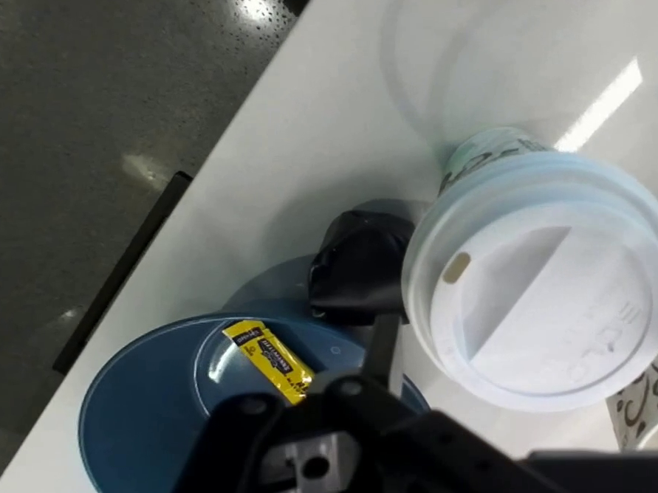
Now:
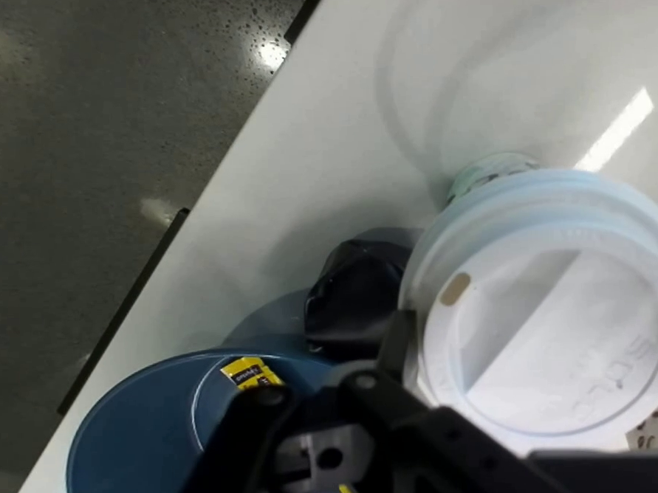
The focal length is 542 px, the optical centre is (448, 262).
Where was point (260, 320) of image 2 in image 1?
[261, 285]
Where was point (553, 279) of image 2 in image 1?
[550, 258]
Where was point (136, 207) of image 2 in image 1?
[118, 163]
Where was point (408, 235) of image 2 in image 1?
[408, 206]
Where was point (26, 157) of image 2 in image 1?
[1, 108]
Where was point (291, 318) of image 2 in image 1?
[295, 285]
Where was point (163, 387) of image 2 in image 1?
[169, 346]
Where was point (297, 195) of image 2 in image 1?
[300, 165]
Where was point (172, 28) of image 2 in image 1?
out of view
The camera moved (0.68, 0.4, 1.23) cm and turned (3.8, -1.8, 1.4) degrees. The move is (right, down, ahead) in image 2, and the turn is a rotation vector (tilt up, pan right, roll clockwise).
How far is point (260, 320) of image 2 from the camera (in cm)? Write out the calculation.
In image 1: (261, 285)
Lens distortion: small
Without the rotation = (261, 285) rotated by (-3.8, 1.8, -1.4) degrees = (280, 325)
Shift in x = 280 - 260 = 20 px
Pixels from centre = 280 - 448 = -168 px
Depth = (focal length × move right - pixels from centre × move ahead) / shift = (542 × 0.68 - (-168) × 1.23) / 20 = (368.56 - (-206.64)) / 20 = 575.2 / 20 = 28.8 cm
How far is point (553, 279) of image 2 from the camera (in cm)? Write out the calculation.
In image 1: (550, 258)
Lens distortion: small
Without the rotation = (550, 258) rotated by (-3.8, 1.8, -1.4) degrees = (568, 291)
Shift in x = 568 - 553 = 15 px
Pixels from centre = 568 - 448 = 120 px
Depth = (focal length × move right - pixels from centre × move ahead) / shift = (542 × 0.68 - 120 × 1.23) / 15 = (368.56 - 147.6) / 15 = 220.96 / 15 = 14.7 cm
